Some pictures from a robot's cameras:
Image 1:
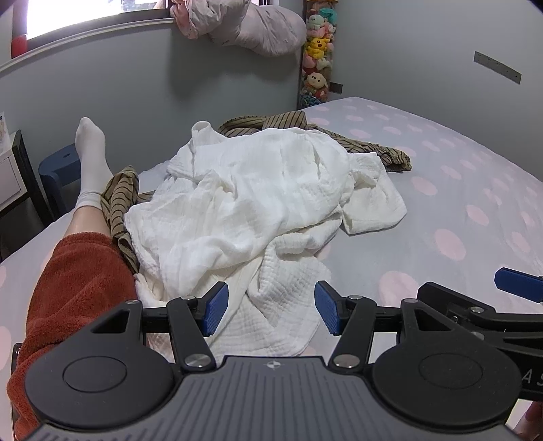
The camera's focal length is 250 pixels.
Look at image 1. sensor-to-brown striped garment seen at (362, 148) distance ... 52 cm
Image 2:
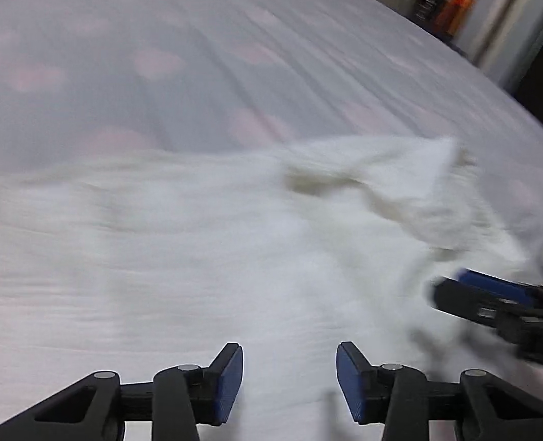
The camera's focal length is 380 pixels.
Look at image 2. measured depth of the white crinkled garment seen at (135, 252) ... 22 cm
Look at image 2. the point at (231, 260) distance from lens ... 23 cm
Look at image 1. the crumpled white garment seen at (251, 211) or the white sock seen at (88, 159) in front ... the crumpled white garment
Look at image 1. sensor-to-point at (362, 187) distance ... 41 cm
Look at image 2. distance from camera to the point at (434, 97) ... 51 cm
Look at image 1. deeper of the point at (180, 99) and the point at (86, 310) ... the point at (180, 99)
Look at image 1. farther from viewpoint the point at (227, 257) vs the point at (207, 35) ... the point at (207, 35)
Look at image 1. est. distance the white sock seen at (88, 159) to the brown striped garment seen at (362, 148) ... 57 cm
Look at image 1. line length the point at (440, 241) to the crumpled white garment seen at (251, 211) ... 32 cm
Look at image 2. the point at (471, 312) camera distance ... 18 cm
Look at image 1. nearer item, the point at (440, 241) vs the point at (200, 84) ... the point at (440, 241)
